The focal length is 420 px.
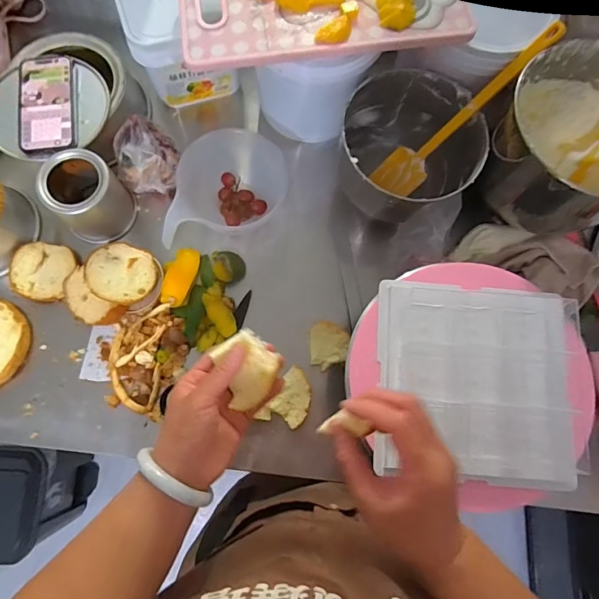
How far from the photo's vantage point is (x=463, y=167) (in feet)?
2.083

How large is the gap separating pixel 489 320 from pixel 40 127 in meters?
0.674

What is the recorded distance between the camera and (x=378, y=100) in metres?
0.631

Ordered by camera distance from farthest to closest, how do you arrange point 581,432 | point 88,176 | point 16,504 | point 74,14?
point 16,504
point 74,14
point 88,176
point 581,432

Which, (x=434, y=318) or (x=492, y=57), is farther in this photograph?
(x=492, y=57)

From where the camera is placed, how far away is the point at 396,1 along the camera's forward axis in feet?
1.713

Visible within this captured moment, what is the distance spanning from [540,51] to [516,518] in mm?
1199

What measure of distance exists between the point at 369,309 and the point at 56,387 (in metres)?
0.463

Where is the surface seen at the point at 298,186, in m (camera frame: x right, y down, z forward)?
(-0.002, -0.213, 0.795)

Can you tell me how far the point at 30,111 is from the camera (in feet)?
2.000

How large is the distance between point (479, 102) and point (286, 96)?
297mm

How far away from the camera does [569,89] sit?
602mm

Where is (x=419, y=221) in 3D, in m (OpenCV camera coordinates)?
(0.159, -0.103, 0.556)

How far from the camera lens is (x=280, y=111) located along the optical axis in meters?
0.704

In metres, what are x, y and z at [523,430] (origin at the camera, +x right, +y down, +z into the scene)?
(0.250, 0.146, 0.467)

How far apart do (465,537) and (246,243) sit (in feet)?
1.658

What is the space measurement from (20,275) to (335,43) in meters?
0.541

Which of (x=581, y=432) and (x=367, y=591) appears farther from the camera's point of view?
(x=581, y=432)

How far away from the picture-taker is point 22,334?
600mm

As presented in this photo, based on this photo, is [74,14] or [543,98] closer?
[543,98]

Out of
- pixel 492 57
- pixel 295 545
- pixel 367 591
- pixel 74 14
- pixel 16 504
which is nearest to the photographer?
pixel 367 591

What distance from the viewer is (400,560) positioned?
308 millimetres

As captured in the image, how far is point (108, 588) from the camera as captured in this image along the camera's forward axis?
1.084 ft
